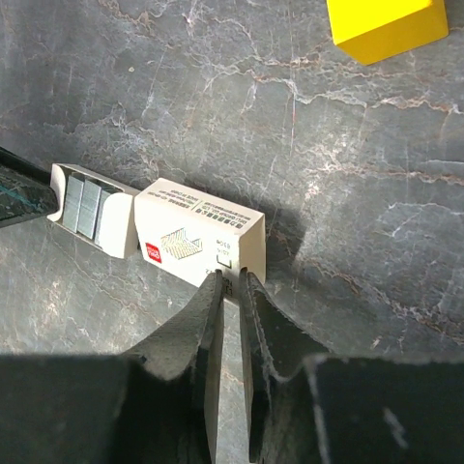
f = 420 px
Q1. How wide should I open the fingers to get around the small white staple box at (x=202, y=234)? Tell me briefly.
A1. Looks like 33 mm.

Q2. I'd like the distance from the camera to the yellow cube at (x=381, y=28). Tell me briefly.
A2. It's about 107 mm away.

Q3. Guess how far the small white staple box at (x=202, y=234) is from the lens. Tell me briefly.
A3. 148 mm or so.

